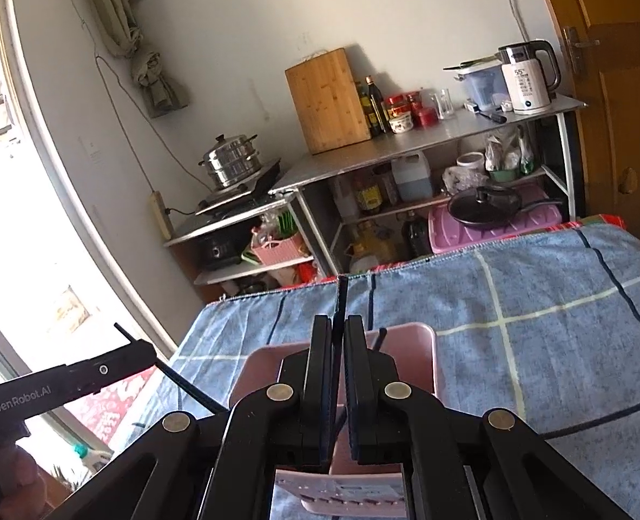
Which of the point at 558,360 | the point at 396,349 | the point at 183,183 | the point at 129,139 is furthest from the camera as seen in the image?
the point at 183,183

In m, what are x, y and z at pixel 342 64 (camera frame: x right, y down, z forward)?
(0.093, -0.852, 1.273)

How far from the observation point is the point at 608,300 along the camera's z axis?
0.892 feet

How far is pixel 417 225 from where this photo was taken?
5.018 ft

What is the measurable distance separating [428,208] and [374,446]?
1496 mm

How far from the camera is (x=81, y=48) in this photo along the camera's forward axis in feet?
3.408

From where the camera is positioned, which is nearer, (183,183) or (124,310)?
(124,310)

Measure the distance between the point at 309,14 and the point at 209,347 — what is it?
143.8 centimetres

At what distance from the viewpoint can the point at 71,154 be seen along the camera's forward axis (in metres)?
1.069

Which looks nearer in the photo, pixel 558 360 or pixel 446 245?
pixel 558 360

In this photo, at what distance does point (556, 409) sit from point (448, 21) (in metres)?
1.486

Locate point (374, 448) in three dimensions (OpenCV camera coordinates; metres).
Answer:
(0.012, 0.044, 0.068)

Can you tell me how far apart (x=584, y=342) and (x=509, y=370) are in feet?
0.292

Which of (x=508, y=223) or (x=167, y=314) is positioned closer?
(x=508, y=223)

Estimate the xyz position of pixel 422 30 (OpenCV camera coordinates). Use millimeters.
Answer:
(438, -988, 1140)

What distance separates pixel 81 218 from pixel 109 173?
241 mm

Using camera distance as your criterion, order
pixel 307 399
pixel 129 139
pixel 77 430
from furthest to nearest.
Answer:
pixel 129 139, pixel 77 430, pixel 307 399

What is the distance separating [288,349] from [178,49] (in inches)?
71.49

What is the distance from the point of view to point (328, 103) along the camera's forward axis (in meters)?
1.383

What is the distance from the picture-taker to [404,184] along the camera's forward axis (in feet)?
4.670

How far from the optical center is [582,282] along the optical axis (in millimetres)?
313

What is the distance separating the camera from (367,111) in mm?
1368

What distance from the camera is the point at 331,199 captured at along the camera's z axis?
1538 mm
